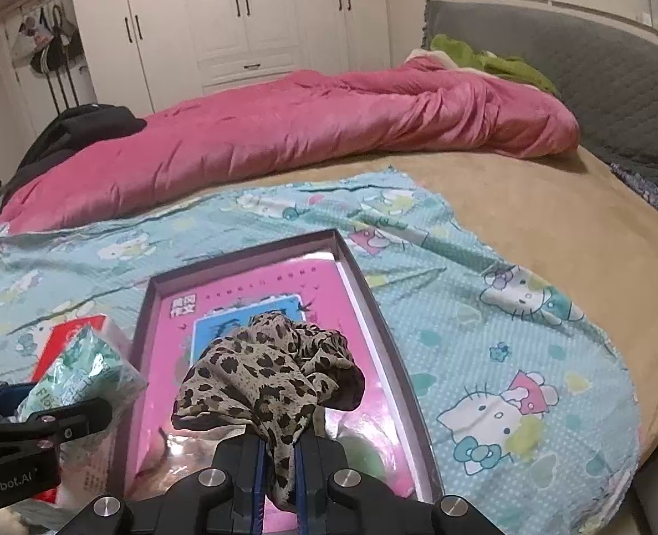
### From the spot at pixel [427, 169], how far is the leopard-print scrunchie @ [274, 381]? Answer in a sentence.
A straight line from the spot at pixel [427, 169] to the leopard-print scrunchie @ [274, 381] would be 63.4 cm long.

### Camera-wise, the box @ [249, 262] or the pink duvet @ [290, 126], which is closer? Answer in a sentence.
In the comparison between the box @ [249, 262] and the pink duvet @ [290, 126], the closer to the camera is the box.

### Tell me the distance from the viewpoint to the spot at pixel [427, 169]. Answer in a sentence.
The distance between the lens and the spot at pixel [427, 169] is 66.2 cm.

